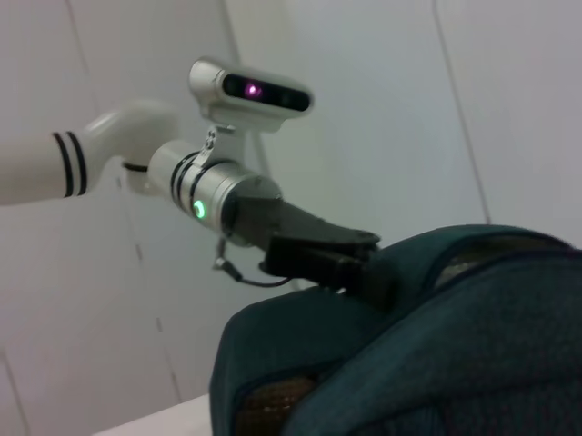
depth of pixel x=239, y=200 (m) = 0.410
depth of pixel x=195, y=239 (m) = 1.405
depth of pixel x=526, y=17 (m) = 0.603
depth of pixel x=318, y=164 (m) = 1.149
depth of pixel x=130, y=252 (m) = 1.360
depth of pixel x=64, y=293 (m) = 1.317
